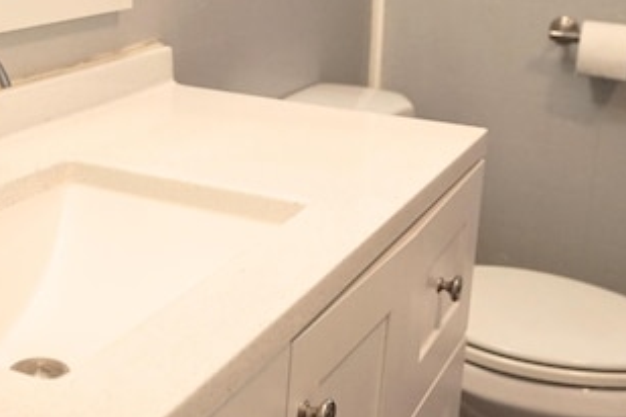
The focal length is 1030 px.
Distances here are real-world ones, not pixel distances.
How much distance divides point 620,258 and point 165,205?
1.44 meters

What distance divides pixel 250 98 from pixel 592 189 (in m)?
1.06

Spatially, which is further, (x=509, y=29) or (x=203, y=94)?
(x=509, y=29)

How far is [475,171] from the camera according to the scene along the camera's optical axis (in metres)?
1.34

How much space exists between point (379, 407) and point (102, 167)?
1.28ft

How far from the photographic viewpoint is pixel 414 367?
123cm

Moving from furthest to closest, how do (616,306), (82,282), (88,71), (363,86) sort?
1. (363,86)
2. (616,306)
3. (88,71)
4. (82,282)

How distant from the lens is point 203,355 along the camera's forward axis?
0.71 metres

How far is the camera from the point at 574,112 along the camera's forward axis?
222 centimetres

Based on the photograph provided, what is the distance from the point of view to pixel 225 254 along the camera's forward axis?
1011mm

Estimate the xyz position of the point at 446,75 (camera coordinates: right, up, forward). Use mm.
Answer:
(293, 295, 2310)

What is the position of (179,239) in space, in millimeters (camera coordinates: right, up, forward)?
(-137, -32, 1048)

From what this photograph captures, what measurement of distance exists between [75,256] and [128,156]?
14cm

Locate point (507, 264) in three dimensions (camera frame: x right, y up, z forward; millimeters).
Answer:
(426, -120, 2369)

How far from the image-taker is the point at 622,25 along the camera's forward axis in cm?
212

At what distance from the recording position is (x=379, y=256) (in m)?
1.02

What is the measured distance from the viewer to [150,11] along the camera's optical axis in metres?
1.46

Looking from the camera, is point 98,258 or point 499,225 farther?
point 499,225

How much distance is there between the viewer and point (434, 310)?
1.29 meters

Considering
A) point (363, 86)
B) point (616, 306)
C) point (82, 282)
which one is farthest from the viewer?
point (363, 86)

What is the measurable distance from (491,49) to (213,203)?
1.34 metres

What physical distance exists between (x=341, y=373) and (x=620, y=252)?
1.43 m

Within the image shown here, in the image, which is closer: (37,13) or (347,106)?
(37,13)
